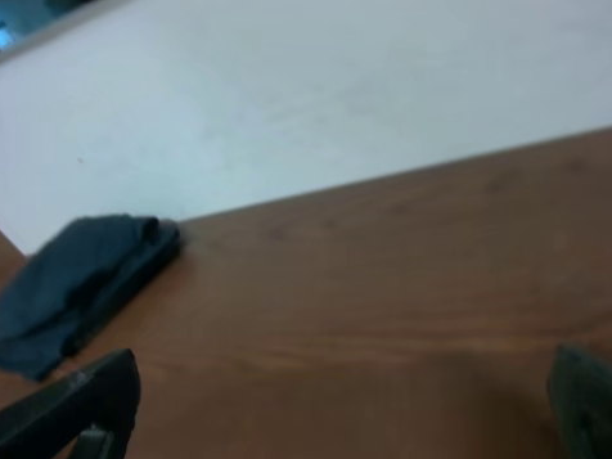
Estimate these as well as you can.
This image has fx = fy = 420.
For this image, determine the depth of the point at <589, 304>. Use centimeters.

Around 34 centimeters.

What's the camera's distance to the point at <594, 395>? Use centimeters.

Somewhere near 7 centimeters.

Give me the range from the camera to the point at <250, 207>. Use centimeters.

Estimated at 75 centimeters.

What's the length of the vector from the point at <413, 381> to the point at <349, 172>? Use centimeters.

About 38 centimeters apart.

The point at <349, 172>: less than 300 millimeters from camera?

Nope

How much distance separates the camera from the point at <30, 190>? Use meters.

The point at <30, 190> sits about 0.89 meters away.

